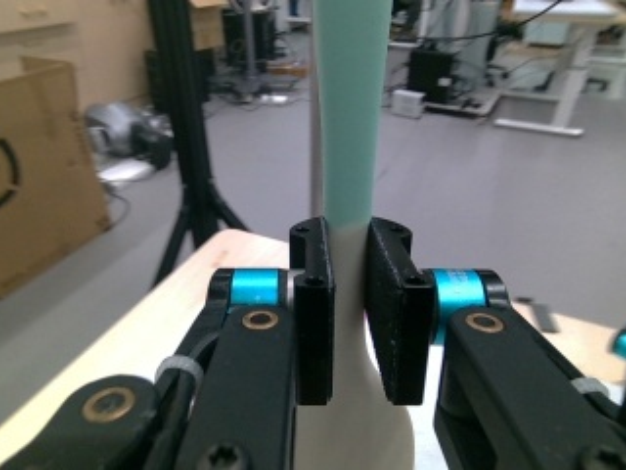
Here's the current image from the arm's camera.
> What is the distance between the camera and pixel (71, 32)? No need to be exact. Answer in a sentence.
In this image, the depth of pixel (71, 32) is roughly 2.5 metres.
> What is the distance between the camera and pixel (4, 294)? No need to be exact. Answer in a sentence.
In this image, the depth of pixel (4, 294) is roughly 1.5 metres.
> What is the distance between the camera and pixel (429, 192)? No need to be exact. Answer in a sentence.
In this image, the depth of pixel (429, 192) is roughly 2.1 metres.
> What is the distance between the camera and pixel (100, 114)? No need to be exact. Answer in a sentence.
In this image, the depth of pixel (100, 114) is roughly 2.2 metres.
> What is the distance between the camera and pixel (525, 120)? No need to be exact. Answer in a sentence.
In this image, the depth of pixel (525, 120) is roughly 3.0 metres.
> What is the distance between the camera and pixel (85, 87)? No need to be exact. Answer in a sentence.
In this image, the depth of pixel (85, 87) is roughly 2.6 metres.
